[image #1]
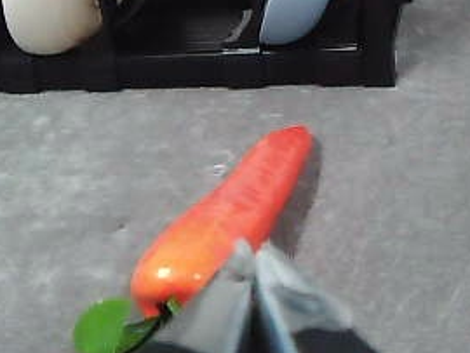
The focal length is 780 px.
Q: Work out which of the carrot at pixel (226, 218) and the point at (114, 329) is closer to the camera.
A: the point at (114, 329)
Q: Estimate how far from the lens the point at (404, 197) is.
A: 341 mm
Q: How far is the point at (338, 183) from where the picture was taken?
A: 358 mm
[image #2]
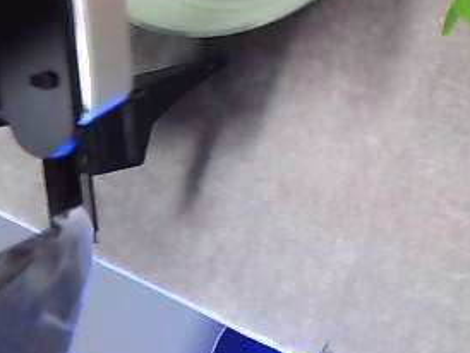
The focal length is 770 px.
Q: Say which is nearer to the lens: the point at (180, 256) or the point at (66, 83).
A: the point at (66, 83)
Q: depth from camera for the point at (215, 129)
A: 387 mm
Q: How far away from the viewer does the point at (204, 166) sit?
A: 386 mm
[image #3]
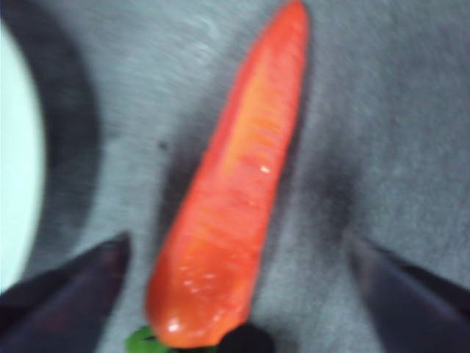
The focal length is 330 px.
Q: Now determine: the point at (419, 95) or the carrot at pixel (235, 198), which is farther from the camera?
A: the point at (419, 95)
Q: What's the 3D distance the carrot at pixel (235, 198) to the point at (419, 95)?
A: 91 mm
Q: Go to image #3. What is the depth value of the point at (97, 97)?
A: 157 mm
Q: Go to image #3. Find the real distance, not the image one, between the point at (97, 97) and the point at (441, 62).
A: 154 mm
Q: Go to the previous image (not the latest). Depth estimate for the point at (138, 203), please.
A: 401 mm
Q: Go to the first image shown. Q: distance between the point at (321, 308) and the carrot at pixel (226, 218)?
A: 198 mm
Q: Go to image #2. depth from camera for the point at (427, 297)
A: 323 mm
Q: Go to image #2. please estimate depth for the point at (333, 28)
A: 364 mm
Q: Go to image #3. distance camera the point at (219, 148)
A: 125 mm
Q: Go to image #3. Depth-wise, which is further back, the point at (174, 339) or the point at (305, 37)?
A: the point at (305, 37)
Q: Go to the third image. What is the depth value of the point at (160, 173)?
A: 151 mm
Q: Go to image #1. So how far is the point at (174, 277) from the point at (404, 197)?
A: 117 mm
